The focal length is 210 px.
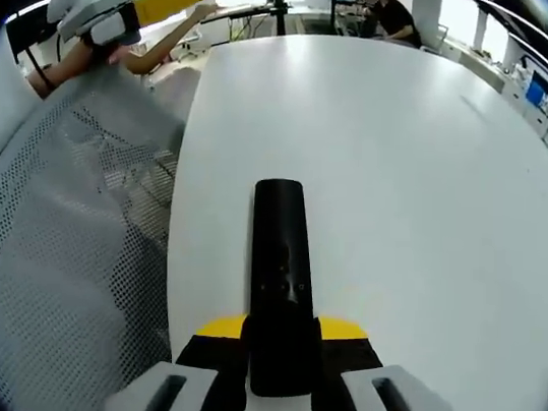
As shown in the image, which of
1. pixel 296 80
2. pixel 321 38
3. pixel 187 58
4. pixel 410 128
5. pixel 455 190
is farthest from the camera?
pixel 187 58

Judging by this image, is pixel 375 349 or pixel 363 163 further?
pixel 363 163

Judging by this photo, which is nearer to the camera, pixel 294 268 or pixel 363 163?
pixel 294 268

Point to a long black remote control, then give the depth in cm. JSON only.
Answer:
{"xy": [282, 268], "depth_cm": 11.3}

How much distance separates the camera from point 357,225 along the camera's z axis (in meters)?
0.15

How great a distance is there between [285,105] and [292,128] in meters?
0.06

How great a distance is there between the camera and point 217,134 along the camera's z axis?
0.23 meters

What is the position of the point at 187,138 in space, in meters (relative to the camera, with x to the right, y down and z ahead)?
(-0.103, -0.080, 0.232)

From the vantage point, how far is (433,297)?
0.372 ft

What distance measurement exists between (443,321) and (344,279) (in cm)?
8.9

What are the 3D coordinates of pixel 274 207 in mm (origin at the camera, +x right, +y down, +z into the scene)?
(0, 1, 133)

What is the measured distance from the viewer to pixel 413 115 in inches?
9.33

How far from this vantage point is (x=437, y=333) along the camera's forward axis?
9.8cm

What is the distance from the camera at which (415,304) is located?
114 millimetres

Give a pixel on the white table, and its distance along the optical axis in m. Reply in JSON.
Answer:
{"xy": [410, 186], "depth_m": 0.169}

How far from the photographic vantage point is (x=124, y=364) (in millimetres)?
106

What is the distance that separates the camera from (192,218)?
0.17 meters

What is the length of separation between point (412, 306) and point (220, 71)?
0.46 m

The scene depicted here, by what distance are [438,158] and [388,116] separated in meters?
0.09
